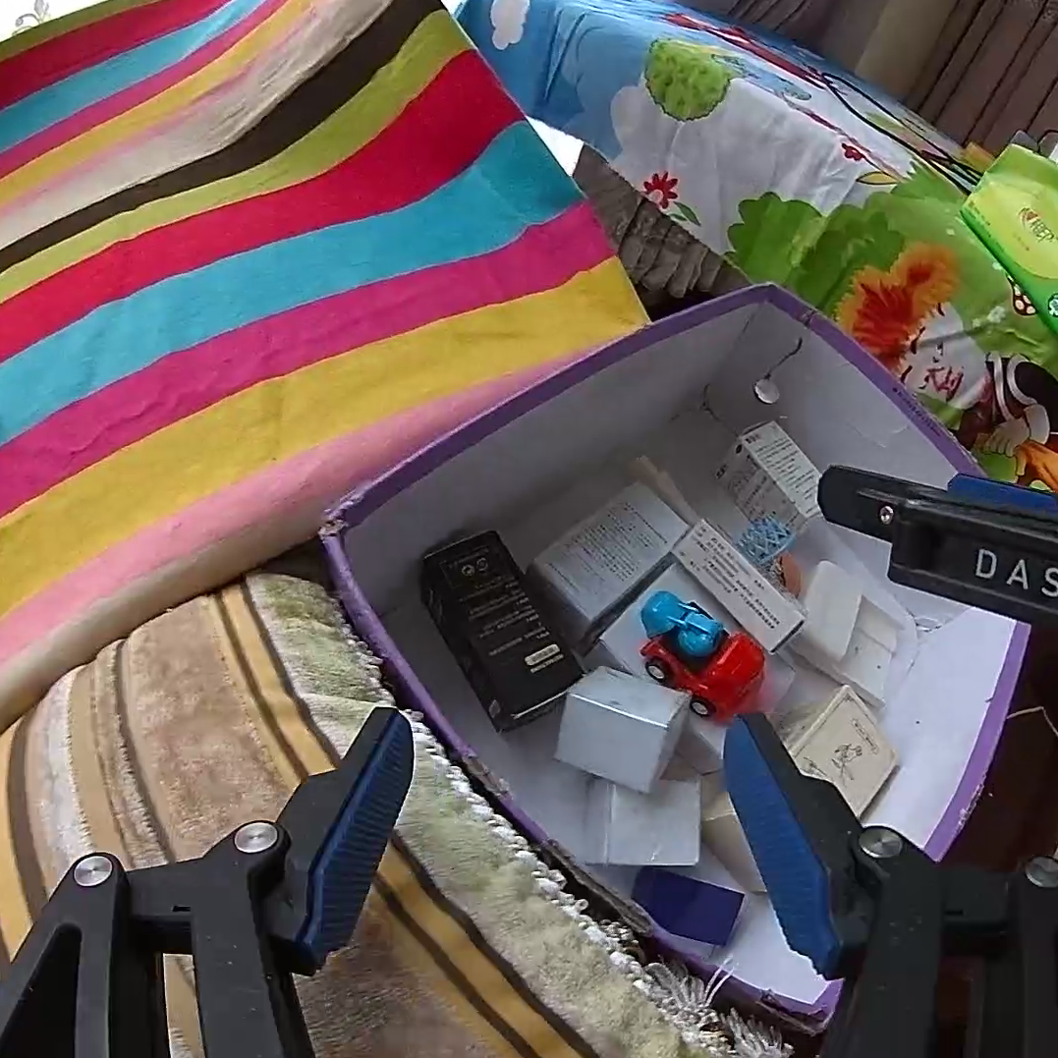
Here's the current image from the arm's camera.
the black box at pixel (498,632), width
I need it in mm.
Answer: 45 mm
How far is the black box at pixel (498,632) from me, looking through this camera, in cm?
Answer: 26.1 cm
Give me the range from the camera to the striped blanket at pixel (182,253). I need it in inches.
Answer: 9.8 in
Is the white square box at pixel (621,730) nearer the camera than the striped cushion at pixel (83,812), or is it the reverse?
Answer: The striped cushion
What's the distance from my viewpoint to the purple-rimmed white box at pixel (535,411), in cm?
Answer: 24.5 cm
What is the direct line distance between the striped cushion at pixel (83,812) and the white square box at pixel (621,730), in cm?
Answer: 19.1 cm
